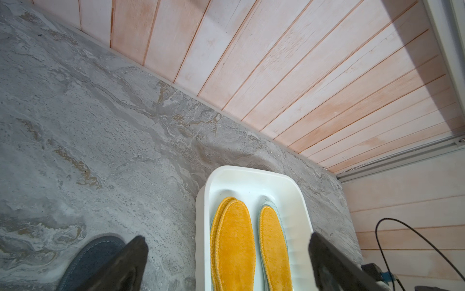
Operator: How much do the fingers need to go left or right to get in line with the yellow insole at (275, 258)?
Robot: 9.0 centimetres to the right.
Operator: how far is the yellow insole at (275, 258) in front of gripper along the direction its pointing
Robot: 12.9 centimetres.
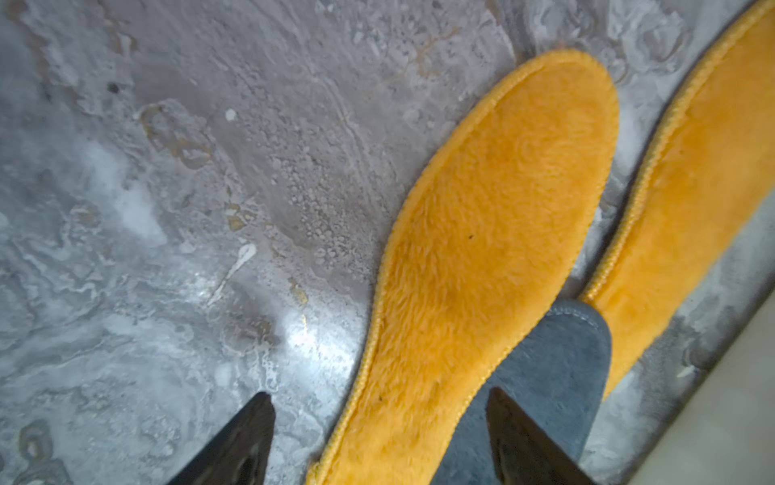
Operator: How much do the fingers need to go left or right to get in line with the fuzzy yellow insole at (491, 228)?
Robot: 4.4 centimetres to the right.
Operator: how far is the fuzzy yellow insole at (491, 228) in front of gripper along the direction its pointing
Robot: 3.8 centimetres.
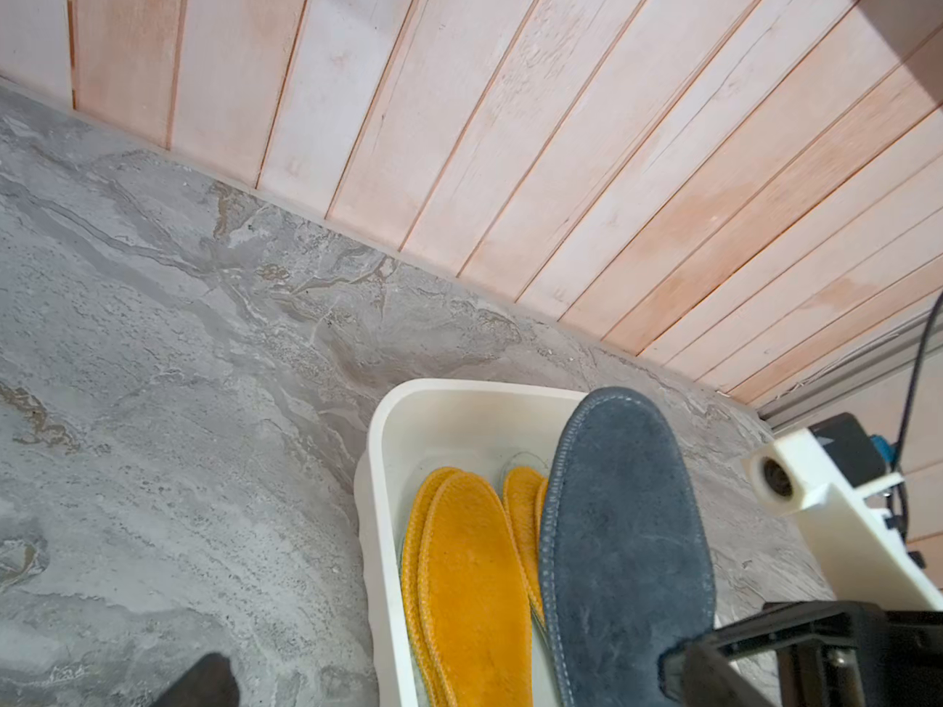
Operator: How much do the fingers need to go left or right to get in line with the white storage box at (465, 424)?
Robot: 0.4 centimetres to the right.
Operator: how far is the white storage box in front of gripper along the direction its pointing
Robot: 24.5 centimetres.
